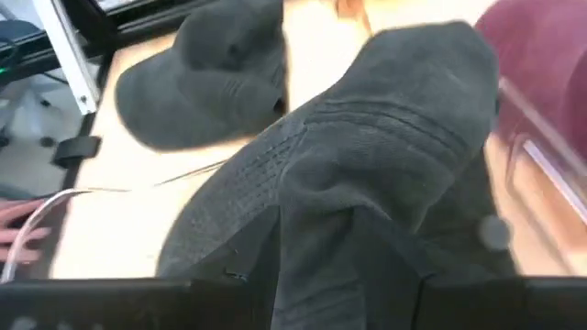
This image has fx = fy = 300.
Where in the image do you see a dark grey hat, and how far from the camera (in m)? 368,137, 0.119 m
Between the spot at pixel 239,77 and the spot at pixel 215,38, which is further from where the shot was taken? The spot at pixel 215,38.
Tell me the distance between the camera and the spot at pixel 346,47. Depth: 0.305 m.
